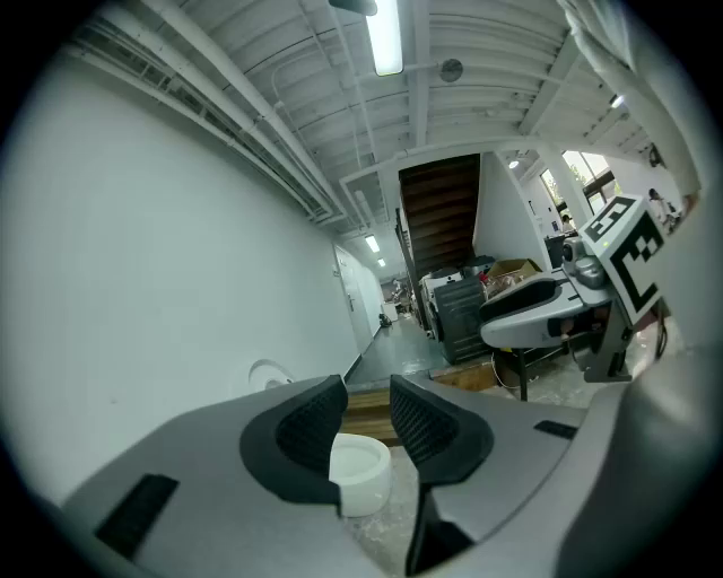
viewer distance to point (318,281) = 7 feet
foreground pick, point (343,139) vs point (211,364) = Point (211,364)
depth at point (386,202) = 9 feet
